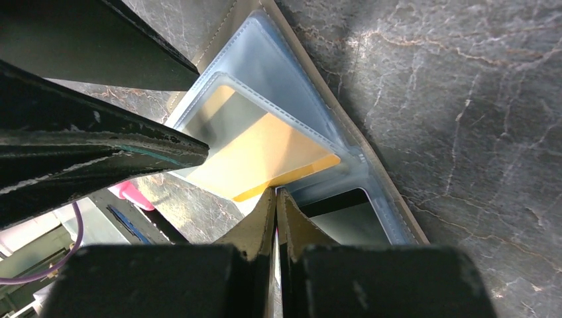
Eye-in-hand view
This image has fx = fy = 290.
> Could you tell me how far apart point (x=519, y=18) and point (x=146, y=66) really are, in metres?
0.120 metres
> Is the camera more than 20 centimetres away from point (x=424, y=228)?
no
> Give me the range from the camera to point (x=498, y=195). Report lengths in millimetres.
91 millimetres
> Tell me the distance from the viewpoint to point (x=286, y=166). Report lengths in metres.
0.129 metres
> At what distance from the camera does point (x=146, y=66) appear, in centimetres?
11.3 centimetres
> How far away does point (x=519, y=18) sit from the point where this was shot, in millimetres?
70 millimetres
